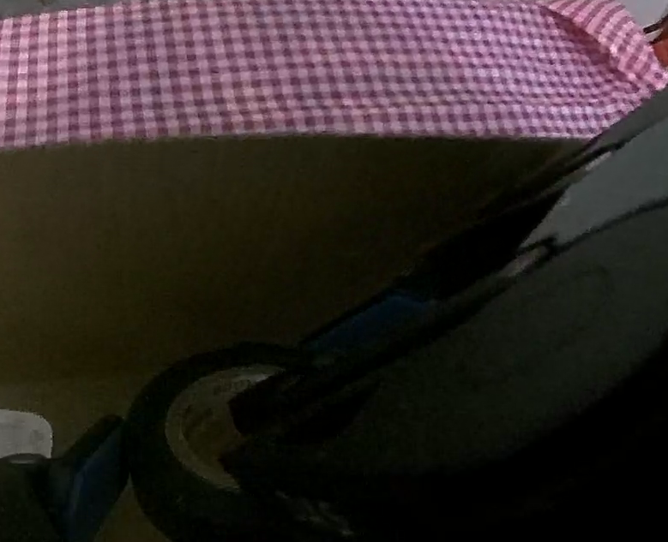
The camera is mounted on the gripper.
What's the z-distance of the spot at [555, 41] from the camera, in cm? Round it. Maybe 38 cm.
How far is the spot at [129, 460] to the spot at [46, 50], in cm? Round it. It's about 24 cm.
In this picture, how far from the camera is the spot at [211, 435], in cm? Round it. Maybe 15 cm.
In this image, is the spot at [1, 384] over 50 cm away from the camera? Nope.
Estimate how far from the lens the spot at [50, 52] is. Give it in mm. About 285 mm from the camera.
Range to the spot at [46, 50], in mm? About 286 mm from the camera.
